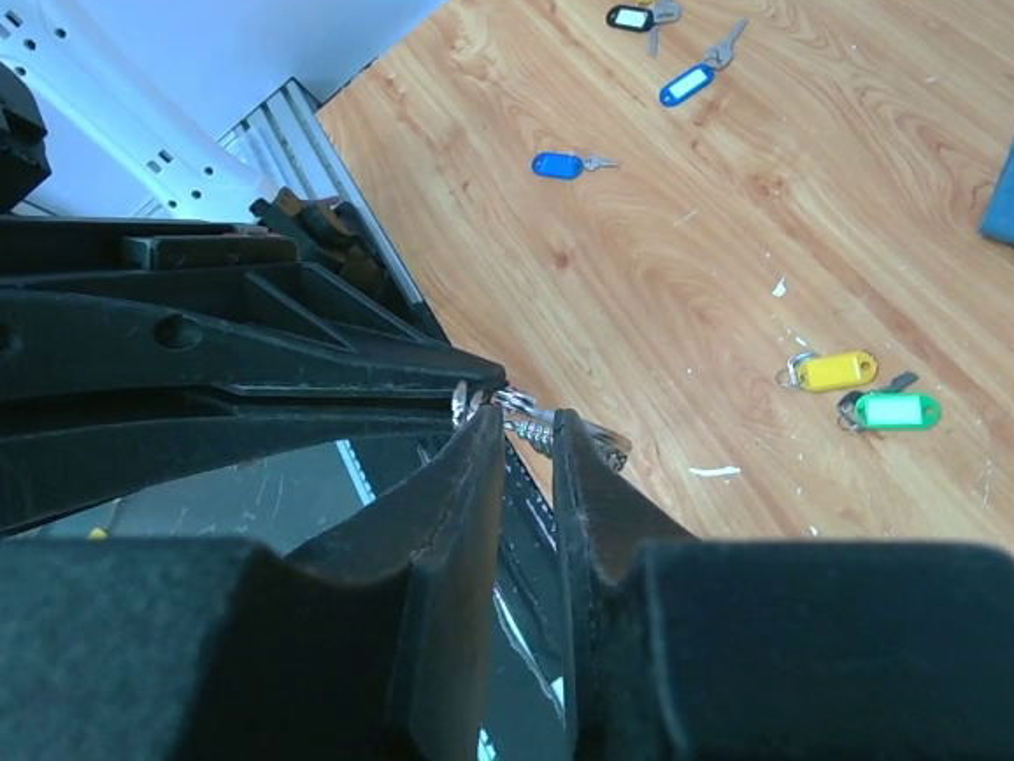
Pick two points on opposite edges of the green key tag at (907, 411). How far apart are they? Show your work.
Actual size ~ 5.0 cm
Opposite edges: (855, 411), (939, 411)
Size in pixels = 939 - 855 = 84 px
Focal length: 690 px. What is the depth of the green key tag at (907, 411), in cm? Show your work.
Depth = focal length * actual size / size in pixels = 690 * 5.0 / 84 = 41.1 cm
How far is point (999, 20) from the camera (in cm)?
49.1
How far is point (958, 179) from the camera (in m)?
0.47
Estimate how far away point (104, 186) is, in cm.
75.2
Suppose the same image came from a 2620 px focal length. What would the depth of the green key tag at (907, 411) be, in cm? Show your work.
Depth = focal length * actual size / size in pixels = 2620 * 5.0 / 84 = 156.0 cm
